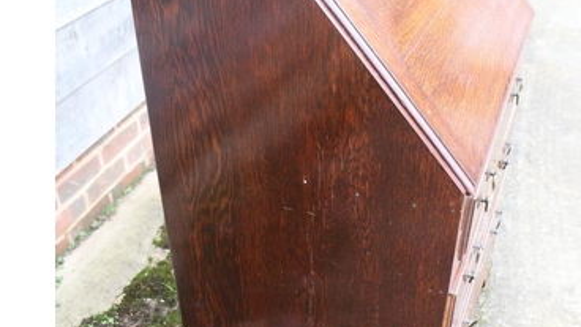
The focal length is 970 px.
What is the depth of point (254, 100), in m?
1.886
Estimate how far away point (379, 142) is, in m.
1.831
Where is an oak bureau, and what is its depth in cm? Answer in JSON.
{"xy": [329, 154], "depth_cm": 188.1}
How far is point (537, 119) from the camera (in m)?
3.784
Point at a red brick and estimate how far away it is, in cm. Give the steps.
Location: (76, 177)
Edge pixels: (59, 195), (98, 155)
Size in the image = √((98 − 59)² + (195 − 155)²) = 56 px
True size ≈ 16.5 cm
Distance from the camera = focal length × true size ÷ size in the image = 970 × 16.5 ÷ 56 = 285.8 cm
